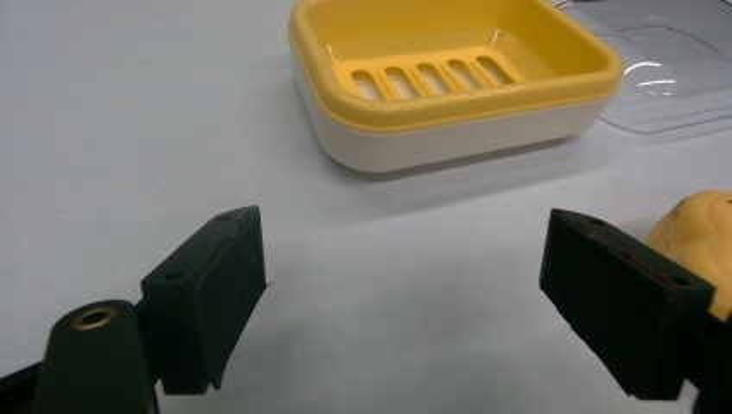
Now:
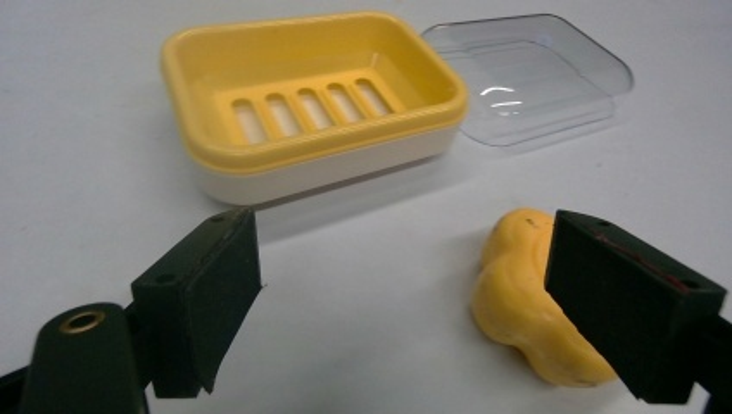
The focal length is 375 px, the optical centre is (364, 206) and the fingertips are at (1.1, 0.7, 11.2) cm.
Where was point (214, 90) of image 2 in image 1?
[336, 60]
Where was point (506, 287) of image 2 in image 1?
[716, 278]
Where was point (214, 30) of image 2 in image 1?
out of view
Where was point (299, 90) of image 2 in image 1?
[419, 65]
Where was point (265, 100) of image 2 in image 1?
[384, 73]
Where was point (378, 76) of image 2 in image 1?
[500, 54]
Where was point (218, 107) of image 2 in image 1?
[338, 77]
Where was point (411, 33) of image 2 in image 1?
[544, 3]
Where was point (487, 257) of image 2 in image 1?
[661, 247]
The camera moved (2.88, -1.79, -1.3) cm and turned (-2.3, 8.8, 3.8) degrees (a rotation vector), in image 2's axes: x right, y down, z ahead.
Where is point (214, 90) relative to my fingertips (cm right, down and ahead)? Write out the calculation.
Same point in image 1: (336, 60)
Lens distortion: small
With the camera's turn undone = (336, 60) rotated by (2.3, -8.8, -3.8) degrees = (265, 43)
Disparity in x = 265 - 214 = 51 px
Pixels from centre = 265 - 364 = -99 px
Depth = (focal length * move right - pixels from centre * move ahead) / disparity = (375 * 2.88 - (-99) * (-1.3)) / 51 = (1080 - 128.7) / 51 = 951.3 / 51 = 18.7 cm
Right of the camera = (x - centre x) * depth / focal length = (214 - 364) * 18.7 / 375 = -7.5 cm
Down from the camera = (y - centre y) * depth / focal length = (90 - 206) * 18.7 / 375 = -5.8 cm
From the fingertips = (right, down, depth) - fingertips = (-7.5, -5.8, 18.7) - (1.1, 0.7, 11.2) = (-8.6, -6.5, 7.5) cm
Is that point where the fingertips would close? no
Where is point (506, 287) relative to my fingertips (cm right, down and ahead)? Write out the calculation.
Same point in image 1: (716, 278)
Lens distortion: small
With the camera's turn undone = (716, 278) rotated by (2.3, -8.8, -3.8) degrees = (622, 236)
Disparity in x = 622 - 506 = 116 px
Pixels from centre = 622 - 364 = 258 px
Depth = (focal length * move right - pixels from centre * move ahead) / disparity = (375 * 2.88 - 258 * (-1.3)) / 116 = (1080 - (-335.4)) / 116 = 1415.4 / 116 = 12.2 cm
Right of the camera = (x - centre x) * depth / focal length = (506 - 364) * 12.2 / 375 = 4.6 cm
Down from the camera = (y - centre y) * depth / focal length = (287 - 206) * 12.2 / 375 = 2.6 cm
From the fingertips = (right, down, depth) - fingertips = (4.6, 2.6, 12.2) - (1.1, 0.7, 11.2) = (3.5, 1.9, 1.0) cm
Is that point where the fingertips would close? no
